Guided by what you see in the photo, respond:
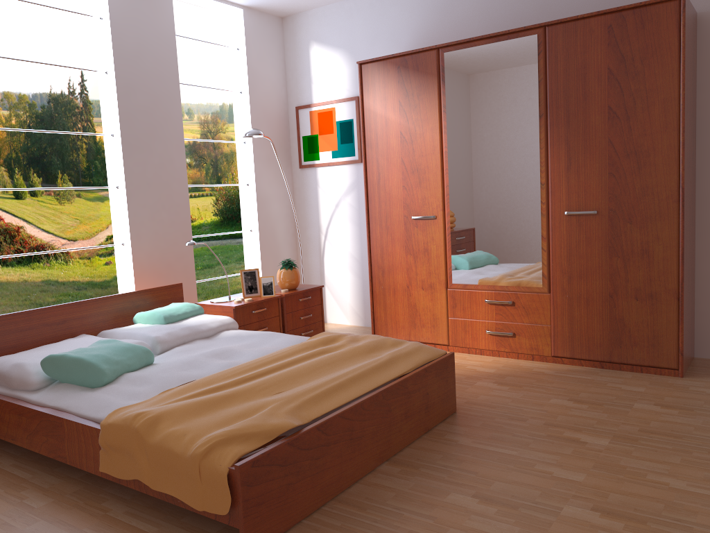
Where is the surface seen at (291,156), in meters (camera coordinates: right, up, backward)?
(-0.55, 0.95, -5.31)

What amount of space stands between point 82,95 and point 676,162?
5.10 m

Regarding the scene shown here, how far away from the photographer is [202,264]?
6.67 m

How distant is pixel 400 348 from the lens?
293 centimetres

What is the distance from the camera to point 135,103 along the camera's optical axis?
159 inches

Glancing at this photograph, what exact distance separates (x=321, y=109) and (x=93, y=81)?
2.42 metres

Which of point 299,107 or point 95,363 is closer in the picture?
point 95,363

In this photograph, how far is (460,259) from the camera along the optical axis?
3988 mm

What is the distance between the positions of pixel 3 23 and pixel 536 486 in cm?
562

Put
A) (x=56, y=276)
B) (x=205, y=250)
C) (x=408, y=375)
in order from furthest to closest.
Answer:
(x=205, y=250) > (x=56, y=276) > (x=408, y=375)

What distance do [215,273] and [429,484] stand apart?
16.1 feet

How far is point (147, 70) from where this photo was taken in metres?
4.11

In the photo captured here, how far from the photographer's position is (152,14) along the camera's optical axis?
413 cm

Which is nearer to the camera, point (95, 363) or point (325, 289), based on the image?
point (95, 363)

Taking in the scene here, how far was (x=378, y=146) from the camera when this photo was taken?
4244 millimetres

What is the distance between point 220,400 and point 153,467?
35 cm

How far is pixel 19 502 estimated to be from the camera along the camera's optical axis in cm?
230

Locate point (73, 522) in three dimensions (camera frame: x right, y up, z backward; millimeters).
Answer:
(-971, -882, -2123)

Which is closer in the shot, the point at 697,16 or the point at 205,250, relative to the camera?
the point at 697,16

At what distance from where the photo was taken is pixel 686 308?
3.37m

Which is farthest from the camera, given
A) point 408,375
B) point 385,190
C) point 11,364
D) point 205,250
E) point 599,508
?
point 205,250

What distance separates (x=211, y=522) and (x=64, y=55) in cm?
509

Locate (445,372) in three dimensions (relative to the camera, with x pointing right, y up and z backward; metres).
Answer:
(0.42, -0.50, -2.88)
